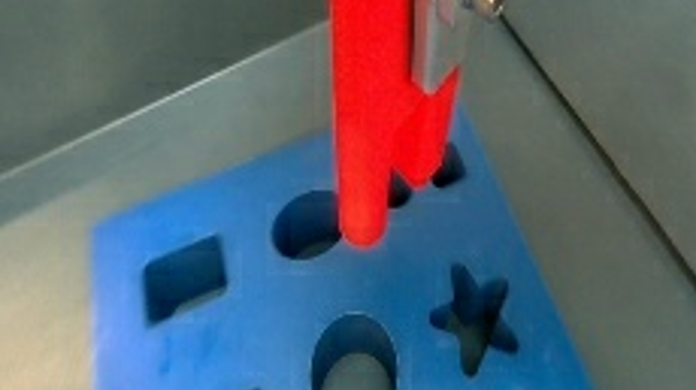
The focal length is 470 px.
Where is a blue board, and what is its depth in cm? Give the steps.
Pixel: (225, 306)
Edges: (95, 315), (555, 315)
Span in pixels = 555 − 95 = 460 px
Real span ≈ 23.9 cm
Depth = focal length × real span / span in pixels = 470 × 23.9 / 460 = 24.4 cm
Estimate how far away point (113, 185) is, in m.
0.336
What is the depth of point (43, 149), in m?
0.346
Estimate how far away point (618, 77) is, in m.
0.341
